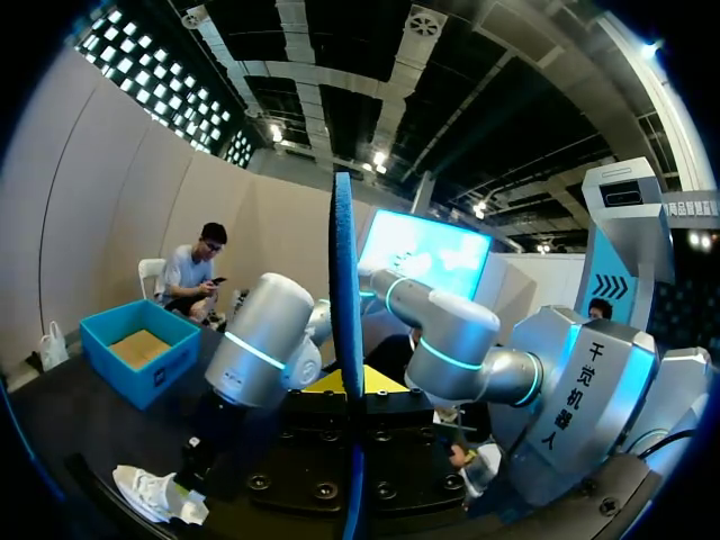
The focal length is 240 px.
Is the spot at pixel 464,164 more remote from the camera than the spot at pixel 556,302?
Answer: yep
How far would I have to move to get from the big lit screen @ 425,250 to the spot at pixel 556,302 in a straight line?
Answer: 1.91 m
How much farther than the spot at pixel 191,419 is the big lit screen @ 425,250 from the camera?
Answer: 1.39 m
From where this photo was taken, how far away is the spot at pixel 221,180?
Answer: 2.15 m
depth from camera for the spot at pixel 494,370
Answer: 0.36 m
